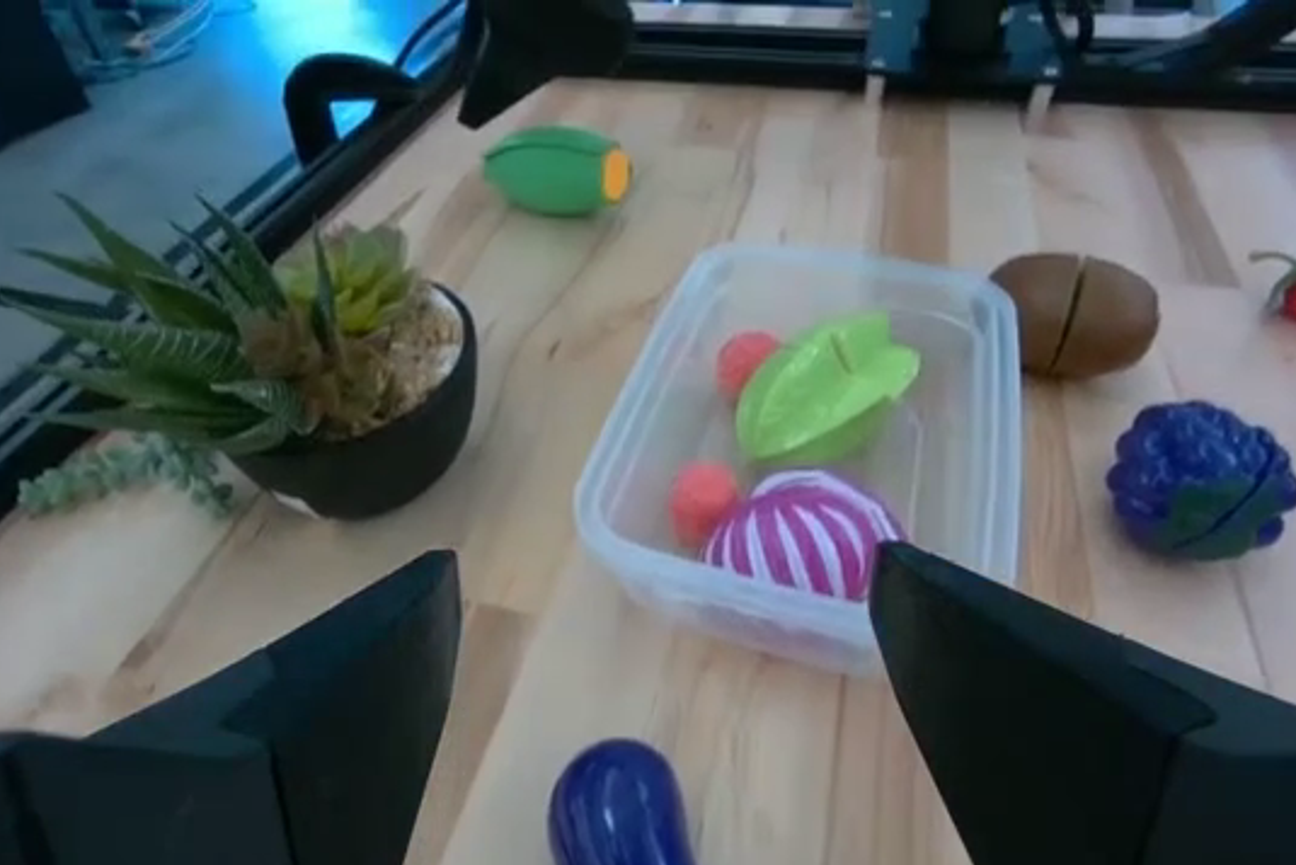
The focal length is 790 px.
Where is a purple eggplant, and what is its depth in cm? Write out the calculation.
Location: (616, 800)
Opposite edges: (551, 805), (681, 805)
Apparent size = 681 - 551 = 130 px
Actual size ~ 3.3 cm
Depth = focal length * actual size / apparent size = 790 * 3.3 / 130 = 20.1 cm
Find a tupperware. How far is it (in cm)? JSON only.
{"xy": [938, 463], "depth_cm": 30.2}
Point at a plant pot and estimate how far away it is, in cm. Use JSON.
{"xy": [347, 480], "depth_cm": 26.7}
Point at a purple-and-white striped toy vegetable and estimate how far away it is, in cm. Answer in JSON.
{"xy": [800, 536], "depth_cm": 23.0}
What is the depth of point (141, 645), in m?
0.27
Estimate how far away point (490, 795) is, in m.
0.23
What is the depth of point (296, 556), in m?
0.29
